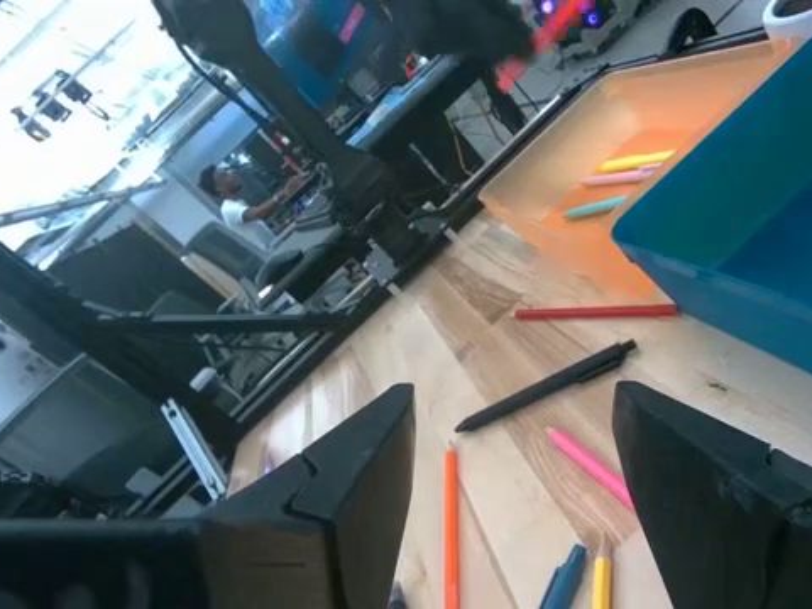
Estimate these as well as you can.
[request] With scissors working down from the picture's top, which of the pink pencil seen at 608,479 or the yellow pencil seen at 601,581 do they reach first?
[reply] The pink pencil
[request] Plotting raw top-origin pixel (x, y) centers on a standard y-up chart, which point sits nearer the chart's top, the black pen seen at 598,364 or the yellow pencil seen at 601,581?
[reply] The yellow pencil
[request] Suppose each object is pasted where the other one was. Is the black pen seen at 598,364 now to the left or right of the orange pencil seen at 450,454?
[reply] Left
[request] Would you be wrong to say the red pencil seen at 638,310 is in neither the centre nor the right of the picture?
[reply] Yes
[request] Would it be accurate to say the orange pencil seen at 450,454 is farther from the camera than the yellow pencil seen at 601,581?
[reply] Yes
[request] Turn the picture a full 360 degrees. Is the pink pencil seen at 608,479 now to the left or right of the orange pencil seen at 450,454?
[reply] Right
